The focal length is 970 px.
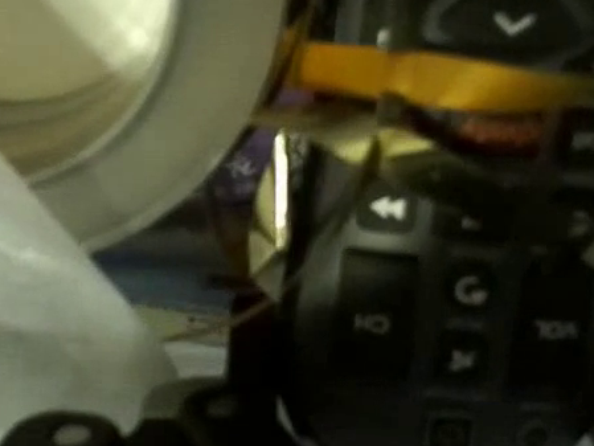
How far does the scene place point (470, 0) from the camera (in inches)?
4.46

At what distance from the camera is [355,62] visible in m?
0.123

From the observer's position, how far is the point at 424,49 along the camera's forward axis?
0.119 meters

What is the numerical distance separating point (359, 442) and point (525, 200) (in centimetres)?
4.4

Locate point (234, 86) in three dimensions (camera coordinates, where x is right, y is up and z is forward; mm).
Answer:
(-8, 17, 120)

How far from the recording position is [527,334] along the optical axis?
137 millimetres

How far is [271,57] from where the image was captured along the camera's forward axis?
0.391 ft

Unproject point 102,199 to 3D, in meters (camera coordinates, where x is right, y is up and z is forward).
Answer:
(-0.026, 0.003, 0.129)

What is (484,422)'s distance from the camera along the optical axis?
5.60 inches

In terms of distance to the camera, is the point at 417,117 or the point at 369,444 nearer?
the point at 417,117

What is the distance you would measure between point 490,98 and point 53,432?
0.217ft

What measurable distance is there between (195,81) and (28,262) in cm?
3.8

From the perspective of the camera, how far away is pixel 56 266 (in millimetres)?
135

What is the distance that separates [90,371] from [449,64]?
0.227ft

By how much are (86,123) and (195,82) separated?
0.069 feet

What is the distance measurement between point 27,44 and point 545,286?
82 mm

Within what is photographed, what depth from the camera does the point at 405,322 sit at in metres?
0.137

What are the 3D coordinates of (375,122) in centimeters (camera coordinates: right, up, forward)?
(1.0, 1.3, 12.5)

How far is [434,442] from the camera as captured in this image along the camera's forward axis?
0.471 feet
